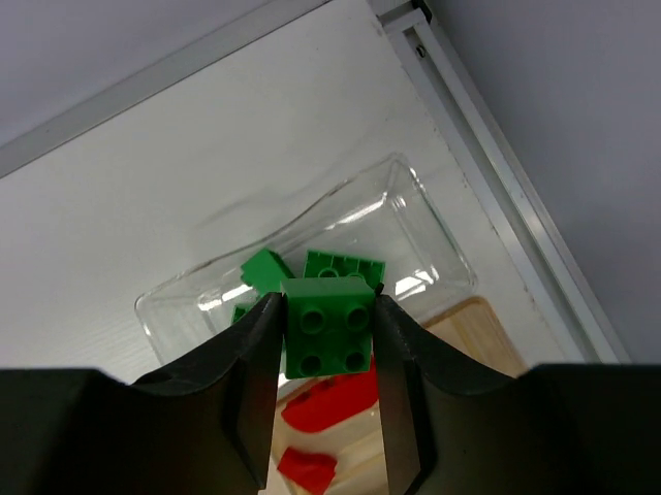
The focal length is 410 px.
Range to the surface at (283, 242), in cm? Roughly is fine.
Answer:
27 cm
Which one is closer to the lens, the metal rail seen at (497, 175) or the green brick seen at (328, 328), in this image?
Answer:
the green brick
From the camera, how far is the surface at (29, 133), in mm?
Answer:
302 mm
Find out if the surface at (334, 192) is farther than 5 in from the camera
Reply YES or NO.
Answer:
YES
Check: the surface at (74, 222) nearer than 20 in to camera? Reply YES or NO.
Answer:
YES
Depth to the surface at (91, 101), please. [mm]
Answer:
302 mm
